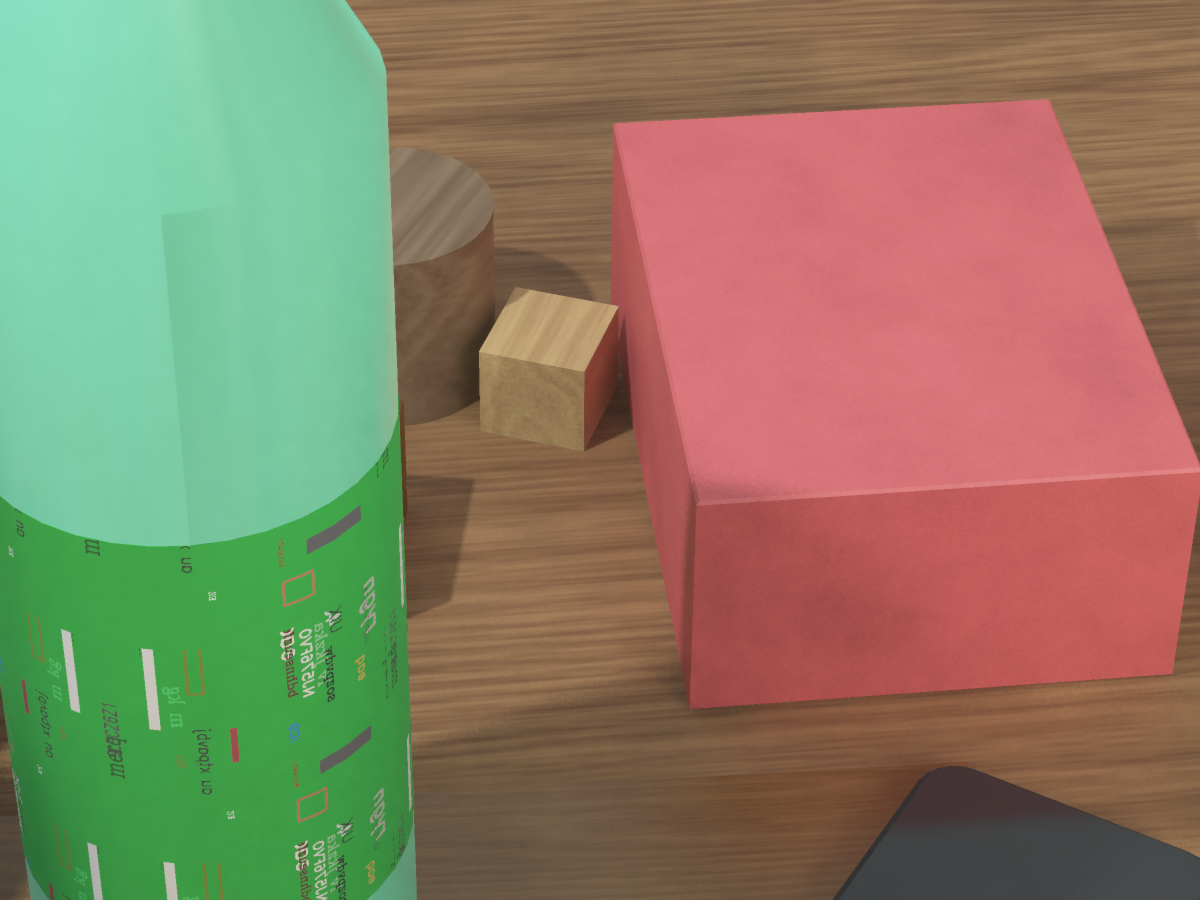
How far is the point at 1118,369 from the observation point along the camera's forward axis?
84.0 centimetres

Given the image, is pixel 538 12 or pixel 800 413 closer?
pixel 800 413

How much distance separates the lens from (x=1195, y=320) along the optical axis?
972 mm

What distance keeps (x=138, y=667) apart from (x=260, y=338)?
83 mm

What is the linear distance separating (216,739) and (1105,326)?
28.8 centimetres

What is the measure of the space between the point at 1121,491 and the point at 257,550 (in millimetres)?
252

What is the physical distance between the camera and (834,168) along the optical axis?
2.991 ft

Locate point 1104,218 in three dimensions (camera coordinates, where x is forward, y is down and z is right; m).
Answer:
(1.014, -0.071, 0.154)

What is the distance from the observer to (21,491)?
25.53 inches

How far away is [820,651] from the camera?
0.831 metres

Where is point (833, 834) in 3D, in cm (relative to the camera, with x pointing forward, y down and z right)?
(80.2, 9.3, 5.6)

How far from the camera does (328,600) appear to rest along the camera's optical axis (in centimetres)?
66.9

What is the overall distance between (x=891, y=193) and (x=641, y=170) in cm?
6.9

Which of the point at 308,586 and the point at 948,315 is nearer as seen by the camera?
the point at 308,586

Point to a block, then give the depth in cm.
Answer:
[548,368], 90.7 cm

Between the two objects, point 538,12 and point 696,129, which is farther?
point 538,12

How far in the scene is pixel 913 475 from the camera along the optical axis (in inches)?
31.72

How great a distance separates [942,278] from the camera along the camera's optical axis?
87.1 cm
